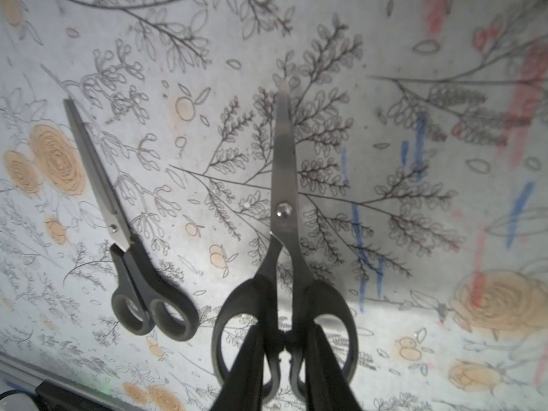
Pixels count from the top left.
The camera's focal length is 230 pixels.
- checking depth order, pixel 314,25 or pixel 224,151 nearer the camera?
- pixel 314,25
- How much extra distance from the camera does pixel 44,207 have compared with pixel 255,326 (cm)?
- approximately 7.6 centimeters
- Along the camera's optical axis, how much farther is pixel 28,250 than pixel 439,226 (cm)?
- approximately 11.3 centimeters
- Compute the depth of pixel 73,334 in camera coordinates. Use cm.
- approximately 22.5 centimeters
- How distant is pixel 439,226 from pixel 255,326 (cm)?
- approximately 7.5 centimeters
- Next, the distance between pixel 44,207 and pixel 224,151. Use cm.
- approximately 14.9 centimeters
